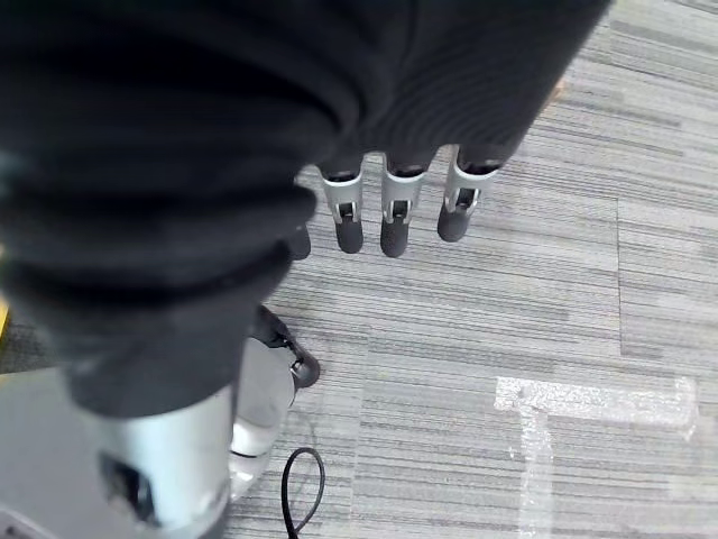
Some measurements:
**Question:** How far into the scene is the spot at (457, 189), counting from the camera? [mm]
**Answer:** 142 mm

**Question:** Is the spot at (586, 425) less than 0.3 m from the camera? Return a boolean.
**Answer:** false

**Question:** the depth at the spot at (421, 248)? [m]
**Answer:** 0.630 m

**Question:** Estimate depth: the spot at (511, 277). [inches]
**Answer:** 25.0 in

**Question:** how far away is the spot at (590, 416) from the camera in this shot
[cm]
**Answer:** 60.4 cm

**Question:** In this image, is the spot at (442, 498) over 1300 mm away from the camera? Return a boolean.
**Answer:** false

